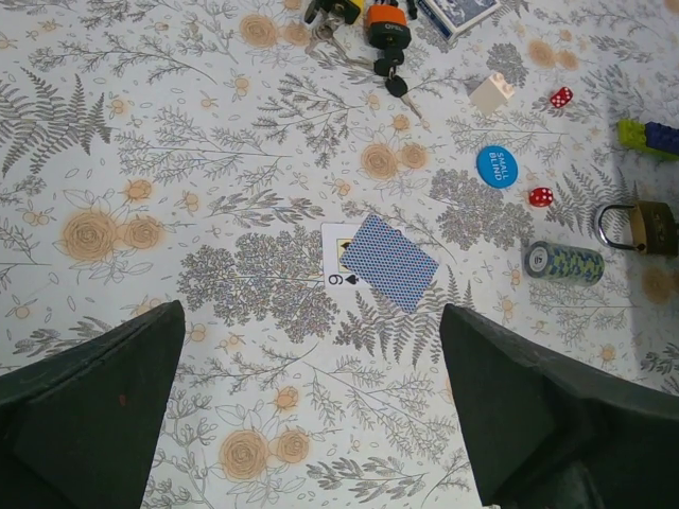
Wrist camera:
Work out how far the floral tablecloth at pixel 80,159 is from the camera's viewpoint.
37.9 cm.

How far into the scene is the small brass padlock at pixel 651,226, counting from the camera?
54.7 cm.

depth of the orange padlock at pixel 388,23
48.7 cm.

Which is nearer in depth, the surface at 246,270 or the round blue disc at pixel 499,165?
The surface at 246,270.

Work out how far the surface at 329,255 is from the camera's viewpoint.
42.9 cm.

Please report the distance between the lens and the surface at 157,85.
41.6 cm.

